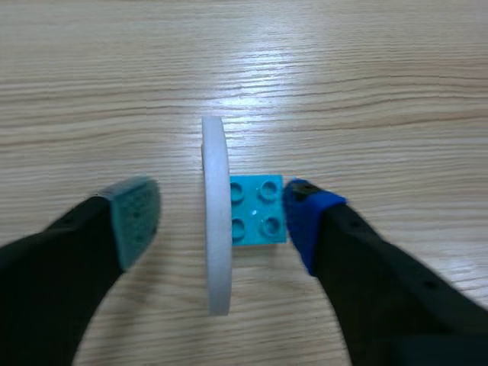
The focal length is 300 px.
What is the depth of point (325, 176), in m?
0.168
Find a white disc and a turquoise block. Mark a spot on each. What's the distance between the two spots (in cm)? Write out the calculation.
White disc: pixel (214, 148), depth ≈ 9.0 cm
Turquoise block: pixel (258, 215), depth ≈ 13.9 cm
Difference across the image ≈ 3.0 cm
Depth difference = 13.9 - 9.0 = 4.9 cm
Straight-line distance = sqrt(difference across the image^2 + depth difference^2) = sqrt(3.0^2 + 4.9^2) = 5.7 cm
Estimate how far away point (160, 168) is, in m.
0.161
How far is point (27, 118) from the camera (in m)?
0.159
